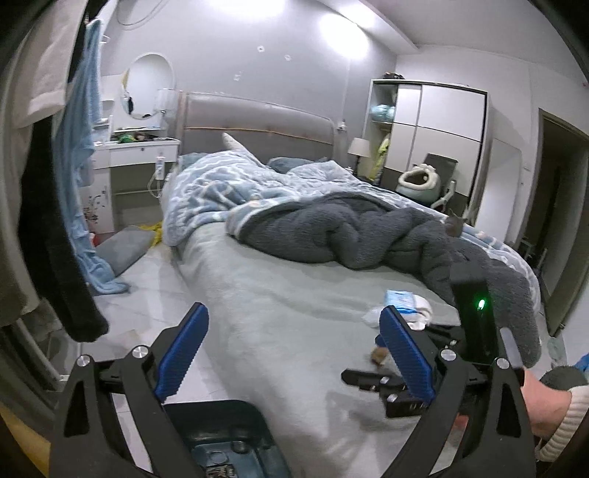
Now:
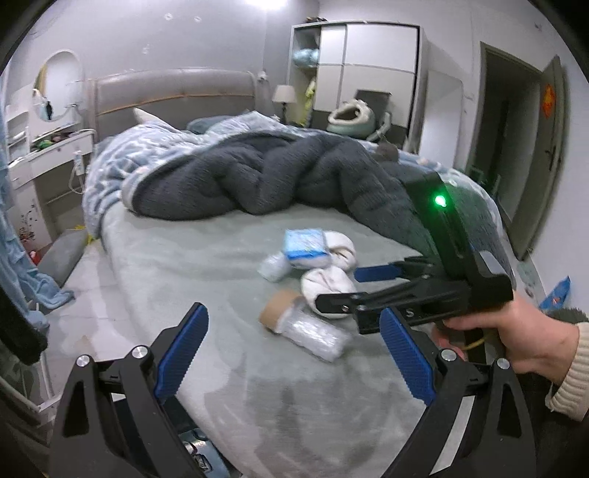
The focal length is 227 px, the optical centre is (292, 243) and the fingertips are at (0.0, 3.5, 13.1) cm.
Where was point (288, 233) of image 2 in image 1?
[389, 292]
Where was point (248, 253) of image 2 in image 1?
[353, 301]
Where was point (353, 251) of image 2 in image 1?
[431, 313]
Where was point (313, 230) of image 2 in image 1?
[406, 292]
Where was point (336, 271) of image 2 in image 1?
[421, 325]
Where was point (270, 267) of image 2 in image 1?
[374, 316]
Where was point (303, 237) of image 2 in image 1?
[400, 297]
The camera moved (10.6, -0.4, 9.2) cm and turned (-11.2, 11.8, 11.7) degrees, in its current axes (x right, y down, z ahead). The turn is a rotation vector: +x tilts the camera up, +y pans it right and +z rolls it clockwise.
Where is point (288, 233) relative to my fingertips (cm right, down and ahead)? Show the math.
In image 1: (389, 292)
Lens distortion: too large to triangulate
Depth by eye ≈ 32.3 cm
Right of the camera = (x - centre x) × depth / focal length = (288 - 292) × 32.3 / 227 = -0.6 cm
Down from the camera = (y - centre y) × depth / focal length = (233 - 243) × 32.3 / 227 = -1.4 cm
From the fingertips = (right, down, depth) - fingertips = (-0.6, -1.4, 32.3) - (0.0, 3.5, 13.1) = (-0.6, -4.9, 19.2) cm
Between the fingers? no
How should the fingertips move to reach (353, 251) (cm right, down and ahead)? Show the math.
In image 1: (431, 313)
Lens distortion: too large to triangulate
Depth by eye ≈ 32.3 cm
Right of the camera ≈ 8.9 cm
Down from the camera ≈ 1.1 cm
From the fingertips = (right, down, depth) - fingertips = (8.9, 1.1, 32.3) - (0.0, 3.5, 13.1) = (8.9, -2.4, 19.2) cm
Between the fingers? no
